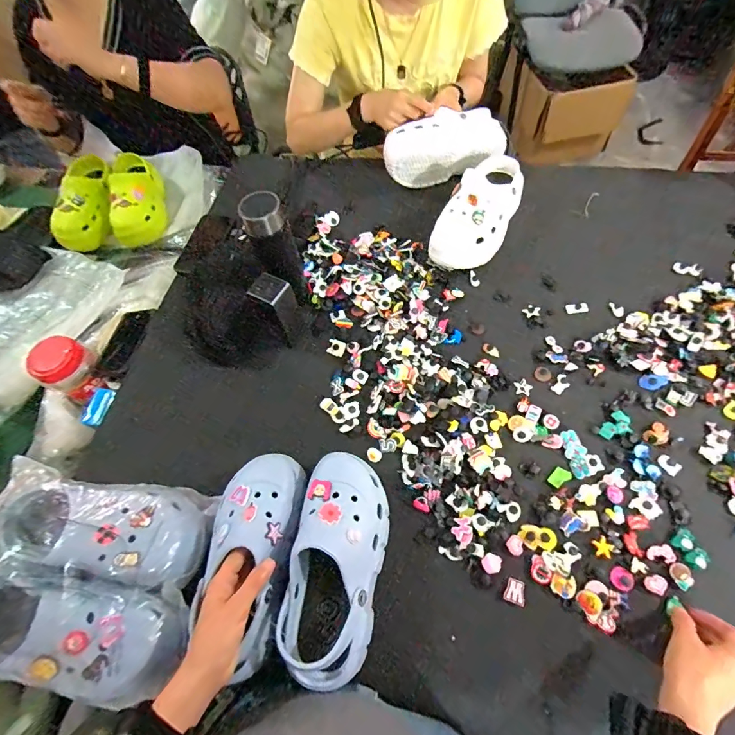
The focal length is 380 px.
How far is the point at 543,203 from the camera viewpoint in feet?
2.594

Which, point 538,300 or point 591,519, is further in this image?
point 538,300

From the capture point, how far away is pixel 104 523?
0.457 meters

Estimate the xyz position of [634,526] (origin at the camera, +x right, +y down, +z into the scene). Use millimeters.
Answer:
(344, 205, 494)

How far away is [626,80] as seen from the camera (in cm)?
157.1

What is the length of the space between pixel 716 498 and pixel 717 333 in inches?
10.28

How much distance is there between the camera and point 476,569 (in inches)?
19.14

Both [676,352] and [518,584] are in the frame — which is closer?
[518,584]

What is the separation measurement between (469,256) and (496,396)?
261 millimetres

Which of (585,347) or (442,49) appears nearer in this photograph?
(585,347)

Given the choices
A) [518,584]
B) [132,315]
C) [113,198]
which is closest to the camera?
[518,584]

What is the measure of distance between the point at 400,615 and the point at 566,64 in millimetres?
2174

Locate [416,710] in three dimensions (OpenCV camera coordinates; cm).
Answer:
(5.5, 38.8, 43.4)

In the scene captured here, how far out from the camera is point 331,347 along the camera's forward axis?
66.0 centimetres

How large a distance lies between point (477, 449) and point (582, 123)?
1.817 metres

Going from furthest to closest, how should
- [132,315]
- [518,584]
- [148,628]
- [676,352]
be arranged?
[132,315] > [676,352] > [518,584] > [148,628]

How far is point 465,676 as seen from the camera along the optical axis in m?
0.452

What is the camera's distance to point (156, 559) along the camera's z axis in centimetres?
44.0

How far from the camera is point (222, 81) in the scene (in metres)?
1.085

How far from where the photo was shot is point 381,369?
0.625 meters

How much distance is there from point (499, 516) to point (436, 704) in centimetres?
22.2

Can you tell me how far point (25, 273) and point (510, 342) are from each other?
42.44 inches

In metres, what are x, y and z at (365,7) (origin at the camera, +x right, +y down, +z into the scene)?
(-0.003, -0.699, 0.744)
